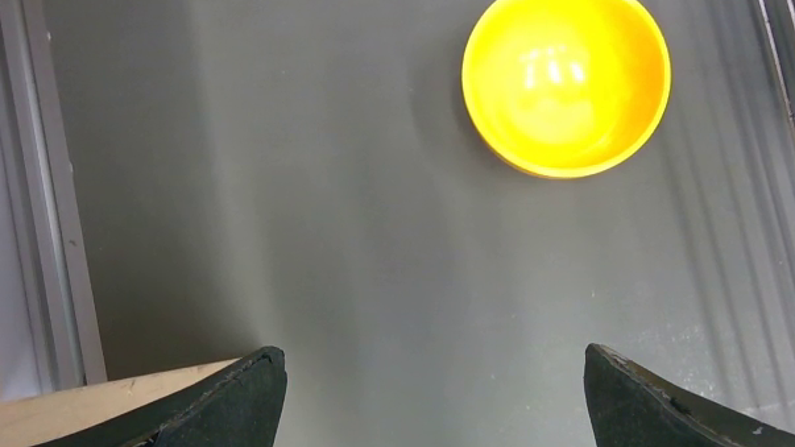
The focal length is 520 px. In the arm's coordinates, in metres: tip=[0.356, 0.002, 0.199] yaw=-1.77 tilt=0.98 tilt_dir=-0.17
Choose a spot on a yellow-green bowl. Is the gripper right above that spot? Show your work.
Yellow-green bowl: pixel (567, 66)
Going straight down, the gripper lands at: (449, 352)
Error right in the picture ≈ 0.074 m
Error up in the picture ≈ 0.172 m
Picture right, in the arm's axes = (cos(yaw), sin(yaw)) = (cos(-1.77), sin(-1.77)) = (-0.198, -0.980)
Picture up, in the arm's axes = (-sin(yaw), cos(yaw)) = (0.980, -0.198)
Move = error right × picture right + error up × picture up = 0.074 × (-0.198, -0.980) + 0.172 × (0.980, -0.198) = (0.154, -0.107) m
New position = tip + move = (0.356, 0.002) + (0.154, -0.107) = (0.510, -0.105) m
Length of the move = √(0.154² + (-0.107)²) = 0.188 m
Lined up (within 0.02 m)? 0.188 ≥ 0.02, so no
